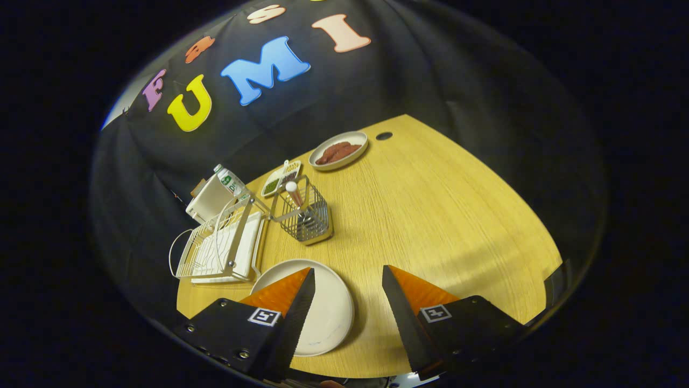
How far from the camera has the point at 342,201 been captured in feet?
1.247

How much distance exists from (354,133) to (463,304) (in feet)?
2.016

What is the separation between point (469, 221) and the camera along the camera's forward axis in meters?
0.222

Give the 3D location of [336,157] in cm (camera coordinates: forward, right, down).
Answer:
(52.6, -4.0, -15.4)

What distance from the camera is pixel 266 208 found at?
445 millimetres

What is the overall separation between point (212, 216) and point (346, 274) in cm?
54.3

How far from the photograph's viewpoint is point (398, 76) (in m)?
0.526

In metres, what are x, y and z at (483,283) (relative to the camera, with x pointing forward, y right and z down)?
(0.144, 0.161, 0.114)

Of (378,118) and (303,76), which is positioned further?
(378,118)

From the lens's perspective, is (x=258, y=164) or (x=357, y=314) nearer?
(x=357, y=314)

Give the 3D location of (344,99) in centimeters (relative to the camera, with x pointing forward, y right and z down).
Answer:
(60.4, -2.0, -47.1)

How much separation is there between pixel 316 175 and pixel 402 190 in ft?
0.939

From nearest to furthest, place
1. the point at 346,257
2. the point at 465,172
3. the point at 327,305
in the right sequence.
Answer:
1. the point at 327,305
2. the point at 346,257
3. the point at 465,172

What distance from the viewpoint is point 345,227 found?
31.8 centimetres

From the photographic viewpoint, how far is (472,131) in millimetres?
551

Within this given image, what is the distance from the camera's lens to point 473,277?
157 mm

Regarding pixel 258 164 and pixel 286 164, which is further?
pixel 258 164

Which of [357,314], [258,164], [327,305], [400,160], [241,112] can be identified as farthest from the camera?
[258,164]

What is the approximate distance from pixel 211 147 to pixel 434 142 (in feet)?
3.075

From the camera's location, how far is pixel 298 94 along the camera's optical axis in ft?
1.843

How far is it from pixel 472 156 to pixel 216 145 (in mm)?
992

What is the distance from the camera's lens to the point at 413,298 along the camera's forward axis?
86 millimetres

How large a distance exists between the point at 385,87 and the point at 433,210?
2.063ft
